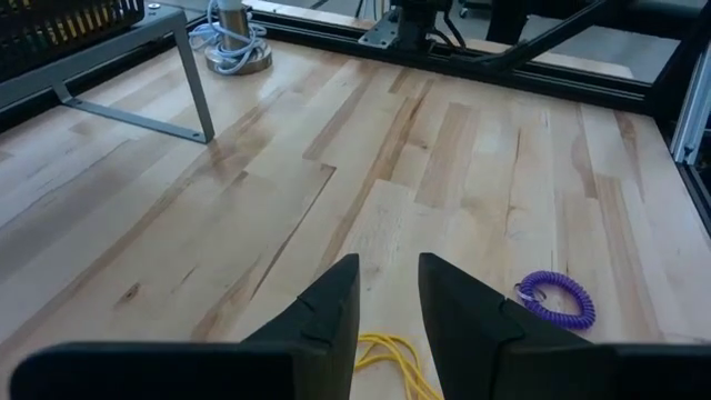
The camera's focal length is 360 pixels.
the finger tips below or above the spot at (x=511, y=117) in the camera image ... below
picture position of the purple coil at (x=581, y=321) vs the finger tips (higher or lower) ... lower
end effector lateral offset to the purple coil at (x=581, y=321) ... 15.0 cm to the right
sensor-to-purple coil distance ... 25.7 cm
